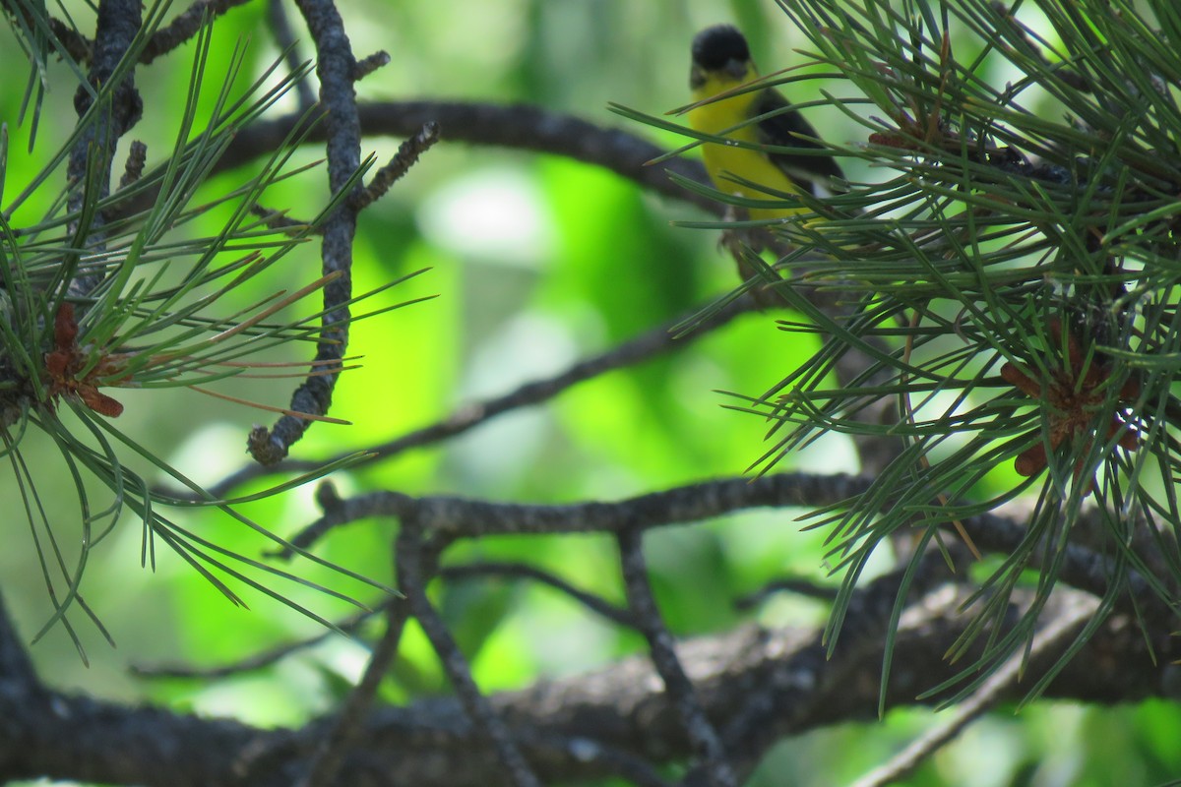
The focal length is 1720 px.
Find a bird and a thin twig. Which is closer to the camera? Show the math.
Bird: at (742, 107), depth ≈ 70.3 cm
Thin twig: at (513, 397), depth ≈ 59.3 cm
Comparison: 59.3 < 70.3
Answer: thin twig
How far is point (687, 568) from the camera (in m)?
0.702
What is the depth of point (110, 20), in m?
0.394
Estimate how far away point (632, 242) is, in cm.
77.1
